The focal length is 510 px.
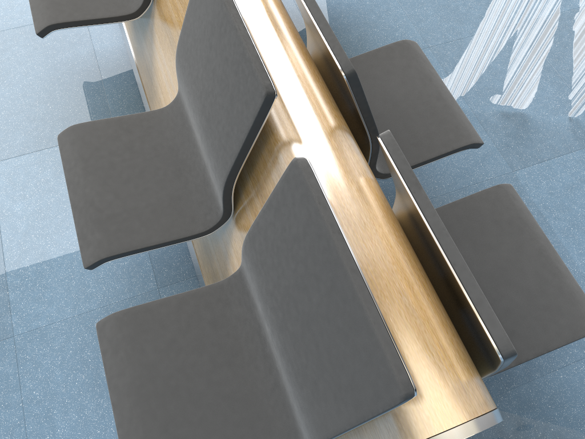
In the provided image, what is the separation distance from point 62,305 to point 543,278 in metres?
1.54

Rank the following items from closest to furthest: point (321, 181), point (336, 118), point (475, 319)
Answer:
point (475, 319) → point (321, 181) → point (336, 118)

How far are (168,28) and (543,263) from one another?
1427mm

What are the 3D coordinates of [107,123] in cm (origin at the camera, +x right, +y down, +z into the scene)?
(-59, -31, 163)

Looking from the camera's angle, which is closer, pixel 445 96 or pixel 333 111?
pixel 333 111

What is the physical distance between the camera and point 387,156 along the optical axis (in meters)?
1.03

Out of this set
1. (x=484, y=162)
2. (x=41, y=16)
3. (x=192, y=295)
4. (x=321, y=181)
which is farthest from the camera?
(x=484, y=162)

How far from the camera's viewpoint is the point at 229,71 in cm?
120

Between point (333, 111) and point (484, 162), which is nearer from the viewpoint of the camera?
point (333, 111)

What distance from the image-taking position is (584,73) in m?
2.00

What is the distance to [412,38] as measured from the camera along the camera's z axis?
95.2 inches

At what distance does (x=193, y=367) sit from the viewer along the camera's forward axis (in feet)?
4.23

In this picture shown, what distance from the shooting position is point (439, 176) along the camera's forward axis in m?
2.06

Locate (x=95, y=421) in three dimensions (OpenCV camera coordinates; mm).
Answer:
(-618, 632, 1585)

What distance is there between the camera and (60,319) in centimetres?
173

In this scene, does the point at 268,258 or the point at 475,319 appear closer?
the point at 475,319

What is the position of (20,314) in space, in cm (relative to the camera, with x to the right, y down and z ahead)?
(-93, 32, 174)

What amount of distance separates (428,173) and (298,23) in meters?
0.99

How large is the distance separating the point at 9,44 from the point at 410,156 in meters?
1.90

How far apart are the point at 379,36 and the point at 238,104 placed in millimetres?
1477

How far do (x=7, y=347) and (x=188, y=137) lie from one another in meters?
0.93

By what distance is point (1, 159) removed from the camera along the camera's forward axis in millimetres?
2024

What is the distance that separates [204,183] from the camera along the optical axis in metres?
1.52
